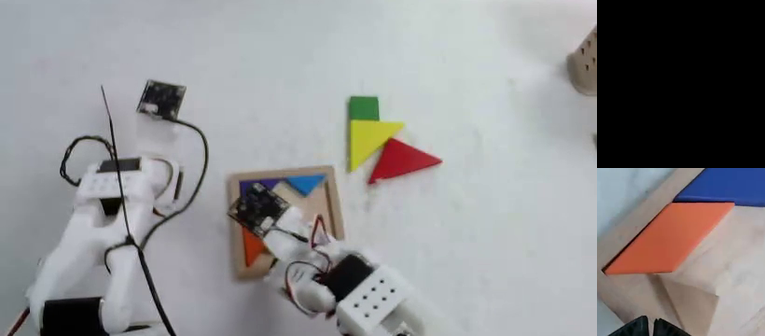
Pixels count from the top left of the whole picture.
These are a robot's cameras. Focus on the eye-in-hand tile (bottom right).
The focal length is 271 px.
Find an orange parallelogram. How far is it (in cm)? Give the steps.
Location: (670, 239)
Endpoints: (652, 220), (687, 256)
Size in pixels = √((687 - 652)² + (256 - 220)²) = 50 px
True size ≈ 2.7 cm
Distance from the camera = focal length · true size / size in pixels = 271 · 2.7 / 50 = 14.6 cm
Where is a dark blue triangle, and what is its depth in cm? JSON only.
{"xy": [738, 179], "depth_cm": 14.8}
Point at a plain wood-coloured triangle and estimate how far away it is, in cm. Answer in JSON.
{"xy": [697, 307], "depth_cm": 15.4}
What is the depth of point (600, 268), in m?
0.144
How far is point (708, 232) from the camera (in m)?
0.148
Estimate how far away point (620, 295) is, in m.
0.145
